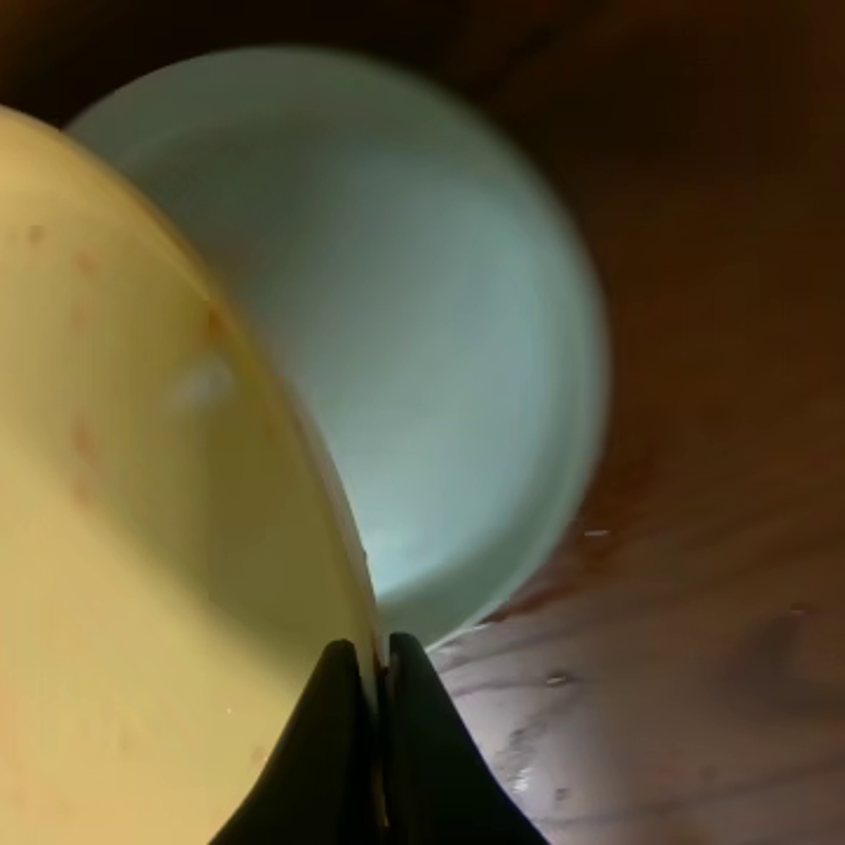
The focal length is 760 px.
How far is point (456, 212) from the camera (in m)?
0.226
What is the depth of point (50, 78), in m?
0.245
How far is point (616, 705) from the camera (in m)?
0.251
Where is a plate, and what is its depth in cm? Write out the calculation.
Position in the image: (376, 226)
Opposite edges: (239, 51), (554, 543)
Size in the image = √((554 − 239)² + (543 − 51)²) = 584 px
True size ≈ 17.0 cm
Depth = focal length × true size ÷ size in the image = 760 × 17.0 ÷ 584 = 22.1 cm
